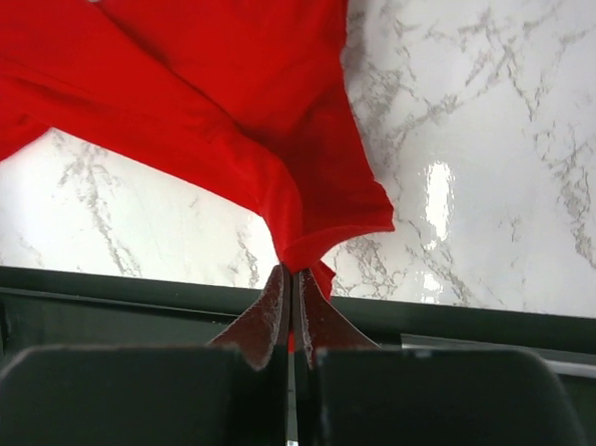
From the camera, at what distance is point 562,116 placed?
10.94 inches

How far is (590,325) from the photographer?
0.987ft

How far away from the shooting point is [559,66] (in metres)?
0.273

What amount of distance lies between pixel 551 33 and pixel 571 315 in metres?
0.210

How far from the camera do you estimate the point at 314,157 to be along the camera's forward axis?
29.5 cm

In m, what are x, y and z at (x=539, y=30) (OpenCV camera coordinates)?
(0.170, -0.136, 0.272)

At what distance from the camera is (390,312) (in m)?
0.339

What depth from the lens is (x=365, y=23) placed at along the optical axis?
0.299m

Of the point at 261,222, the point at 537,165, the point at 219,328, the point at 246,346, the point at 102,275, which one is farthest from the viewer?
the point at 102,275

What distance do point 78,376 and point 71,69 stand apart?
1.223ft

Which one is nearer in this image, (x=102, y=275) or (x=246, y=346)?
(x=246, y=346)

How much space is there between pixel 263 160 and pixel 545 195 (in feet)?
0.691

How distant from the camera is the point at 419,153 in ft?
1.006

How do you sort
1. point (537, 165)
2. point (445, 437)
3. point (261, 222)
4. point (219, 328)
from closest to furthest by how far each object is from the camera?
point (445, 437) → point (537, 165) → point (261, 222) → point (219, 328)

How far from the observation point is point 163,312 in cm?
39.3

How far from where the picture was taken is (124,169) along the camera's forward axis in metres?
0.374

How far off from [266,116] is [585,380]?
0.321 meters

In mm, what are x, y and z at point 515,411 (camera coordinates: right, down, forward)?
(17, 15, 31)

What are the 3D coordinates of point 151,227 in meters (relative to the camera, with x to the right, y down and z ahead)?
(-0.142, 0.004, 0.378)

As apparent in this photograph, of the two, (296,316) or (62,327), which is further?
(62,327)

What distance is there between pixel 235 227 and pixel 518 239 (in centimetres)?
23.4

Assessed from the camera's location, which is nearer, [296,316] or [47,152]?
[296,316]
